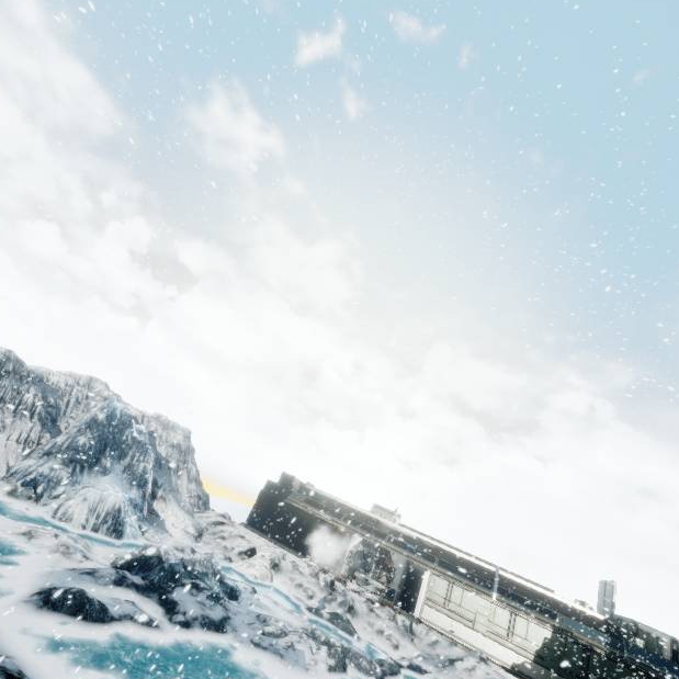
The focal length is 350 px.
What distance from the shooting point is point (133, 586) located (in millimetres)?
11481

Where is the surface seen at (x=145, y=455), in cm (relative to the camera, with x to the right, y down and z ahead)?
(-1227, 745, 2215)

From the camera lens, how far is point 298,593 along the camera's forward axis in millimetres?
19024

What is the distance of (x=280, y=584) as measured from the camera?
1946 cm

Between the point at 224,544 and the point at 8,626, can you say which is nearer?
the point at 8,626

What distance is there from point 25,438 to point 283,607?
1571 cm

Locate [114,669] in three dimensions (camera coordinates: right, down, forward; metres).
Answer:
(-5.22, 7.70, 8.05)

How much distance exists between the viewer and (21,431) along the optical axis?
18371mm

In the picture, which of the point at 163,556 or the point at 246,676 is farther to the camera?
the point at 163,556

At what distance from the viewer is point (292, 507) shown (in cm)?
2741

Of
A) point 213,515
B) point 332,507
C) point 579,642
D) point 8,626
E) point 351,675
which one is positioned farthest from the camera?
point 332,507

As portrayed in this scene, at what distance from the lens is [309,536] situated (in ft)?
84.7

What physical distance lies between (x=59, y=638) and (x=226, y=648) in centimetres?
481

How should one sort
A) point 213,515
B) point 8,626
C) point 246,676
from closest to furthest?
point 8,626 → point 246,676 → point 213,515

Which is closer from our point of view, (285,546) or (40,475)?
(40,475)

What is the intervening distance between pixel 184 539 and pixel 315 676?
462 inches

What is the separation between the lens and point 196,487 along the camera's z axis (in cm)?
2622

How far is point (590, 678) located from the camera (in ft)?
58.6

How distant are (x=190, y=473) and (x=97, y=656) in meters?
19.2

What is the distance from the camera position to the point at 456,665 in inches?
661

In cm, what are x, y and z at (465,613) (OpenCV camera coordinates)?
(759, 1660, 2076)

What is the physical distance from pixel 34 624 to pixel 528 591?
2585 centimetres

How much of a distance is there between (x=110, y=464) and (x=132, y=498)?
234 centimetres
